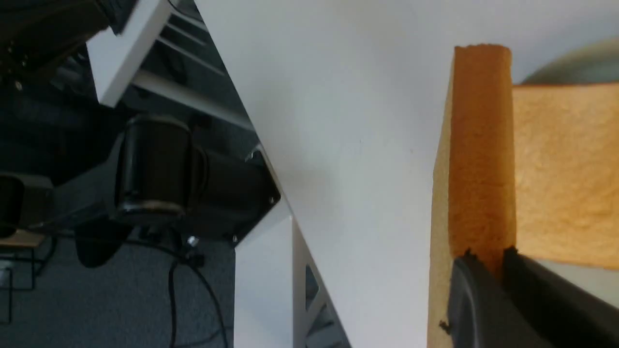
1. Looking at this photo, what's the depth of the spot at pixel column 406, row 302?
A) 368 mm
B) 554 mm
A
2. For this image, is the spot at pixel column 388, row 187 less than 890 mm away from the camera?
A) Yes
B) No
A
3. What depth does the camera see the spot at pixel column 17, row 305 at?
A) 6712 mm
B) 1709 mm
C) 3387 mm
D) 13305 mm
C
